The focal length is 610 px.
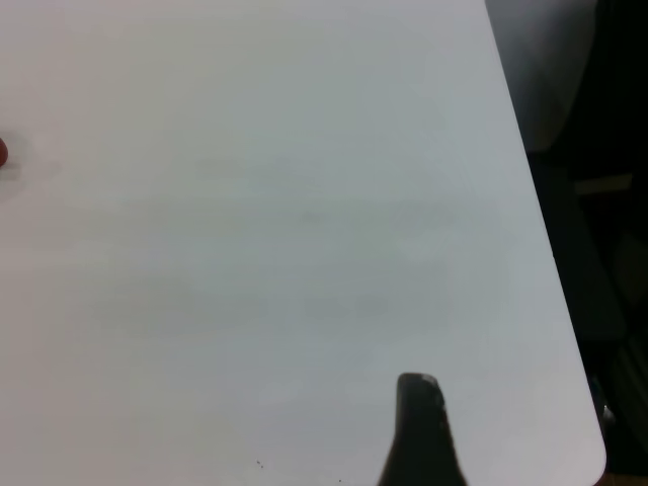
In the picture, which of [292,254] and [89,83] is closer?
[292,254]

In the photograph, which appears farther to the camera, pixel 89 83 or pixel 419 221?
pixel 89 83

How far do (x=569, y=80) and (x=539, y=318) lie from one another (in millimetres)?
510

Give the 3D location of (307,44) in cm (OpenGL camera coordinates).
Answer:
(-1.2, 21.6, -65.4)

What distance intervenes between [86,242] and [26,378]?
12.1 cm

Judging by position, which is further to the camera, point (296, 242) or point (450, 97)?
point (450, 97)

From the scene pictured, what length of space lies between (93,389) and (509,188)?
1.294 feet

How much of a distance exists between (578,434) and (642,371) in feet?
0.681

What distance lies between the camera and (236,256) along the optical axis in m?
0.526

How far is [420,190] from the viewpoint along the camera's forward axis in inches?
22.28

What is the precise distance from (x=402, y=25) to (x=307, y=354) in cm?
38.9

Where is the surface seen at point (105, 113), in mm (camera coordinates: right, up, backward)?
(-205, 130, -599)

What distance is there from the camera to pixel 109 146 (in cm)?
58.1

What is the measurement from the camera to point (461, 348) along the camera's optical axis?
0.491 meters

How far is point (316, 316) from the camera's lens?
50.1 cm

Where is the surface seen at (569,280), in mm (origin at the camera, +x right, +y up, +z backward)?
(275, -36, -680)

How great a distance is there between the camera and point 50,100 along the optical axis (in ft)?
1.986

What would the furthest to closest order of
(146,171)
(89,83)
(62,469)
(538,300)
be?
(89,83) → (146,171) → (538,300) → (62,469)

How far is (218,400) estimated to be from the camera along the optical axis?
465mm

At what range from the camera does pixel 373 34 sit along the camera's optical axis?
66.4 cm

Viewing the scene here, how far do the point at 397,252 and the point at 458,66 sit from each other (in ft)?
0.774

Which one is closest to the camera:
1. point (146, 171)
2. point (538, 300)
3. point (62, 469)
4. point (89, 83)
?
point (62, 469)

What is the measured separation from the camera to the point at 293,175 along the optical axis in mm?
570
